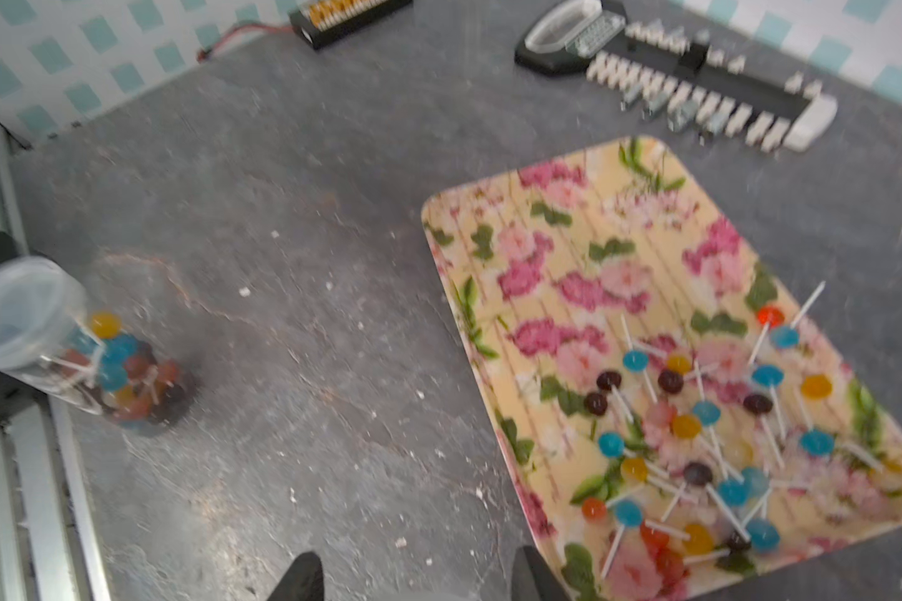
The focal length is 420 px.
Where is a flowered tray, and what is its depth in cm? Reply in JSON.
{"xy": [590, 245], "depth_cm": 32.6}
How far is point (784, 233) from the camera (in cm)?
31.9
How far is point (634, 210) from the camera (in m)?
0.34
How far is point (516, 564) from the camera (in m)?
0.09
